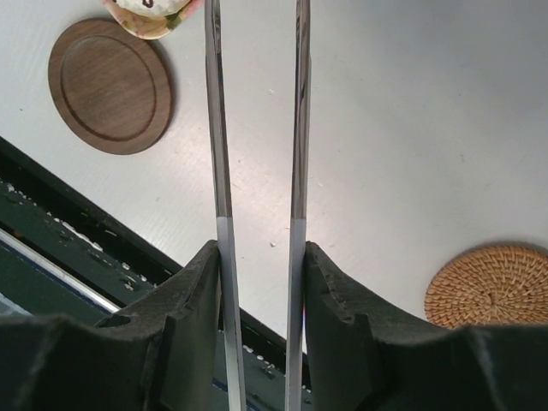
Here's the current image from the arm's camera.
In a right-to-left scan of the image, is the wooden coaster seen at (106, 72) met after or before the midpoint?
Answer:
after
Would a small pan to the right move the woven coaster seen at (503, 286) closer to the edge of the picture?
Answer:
no
